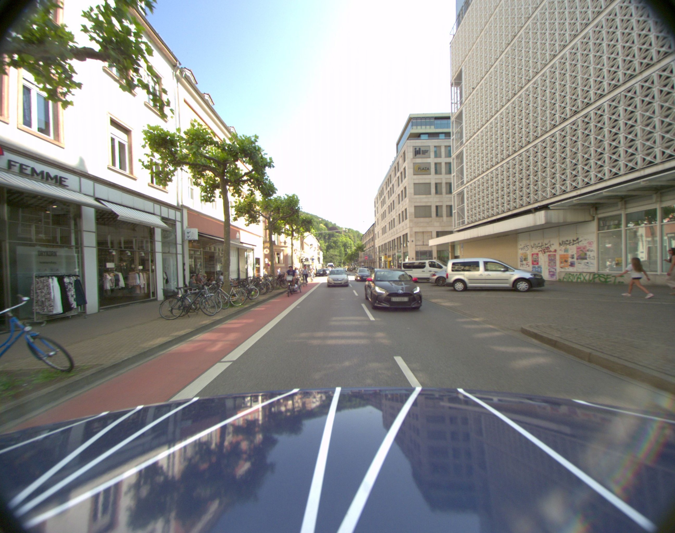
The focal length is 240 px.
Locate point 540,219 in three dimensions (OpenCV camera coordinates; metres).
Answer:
(11.56, -2.85, 13.57)

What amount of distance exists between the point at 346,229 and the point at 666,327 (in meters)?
27.1

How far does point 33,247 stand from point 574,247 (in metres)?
24.7

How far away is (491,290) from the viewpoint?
43.0 feet

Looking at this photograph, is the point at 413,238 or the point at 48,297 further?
the point at 413,238

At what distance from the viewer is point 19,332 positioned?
6.91 m

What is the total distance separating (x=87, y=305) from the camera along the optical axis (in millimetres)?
8777

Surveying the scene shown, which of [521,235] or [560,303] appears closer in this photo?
[560,303]

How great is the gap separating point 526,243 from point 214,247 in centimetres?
2533

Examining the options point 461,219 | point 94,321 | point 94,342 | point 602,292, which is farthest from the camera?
point 461,219

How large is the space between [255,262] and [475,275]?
75.1 feet

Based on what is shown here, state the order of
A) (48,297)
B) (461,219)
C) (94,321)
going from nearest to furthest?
(48,297) → (94,321) → (461,219)

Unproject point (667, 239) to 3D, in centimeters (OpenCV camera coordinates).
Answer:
(1451, -132, 1045)

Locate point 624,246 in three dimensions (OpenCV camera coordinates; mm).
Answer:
(14260, -1144, 11842)

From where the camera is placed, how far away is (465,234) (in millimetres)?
21589

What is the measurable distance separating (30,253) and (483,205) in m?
27.2

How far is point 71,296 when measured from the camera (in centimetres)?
784

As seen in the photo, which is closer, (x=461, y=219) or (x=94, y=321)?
(x=94, y=321)

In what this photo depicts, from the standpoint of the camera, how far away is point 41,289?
712 cm

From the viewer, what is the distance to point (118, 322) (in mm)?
8075

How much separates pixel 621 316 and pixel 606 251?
9916 millimetres

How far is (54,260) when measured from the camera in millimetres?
7889

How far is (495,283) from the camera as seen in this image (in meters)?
11.7
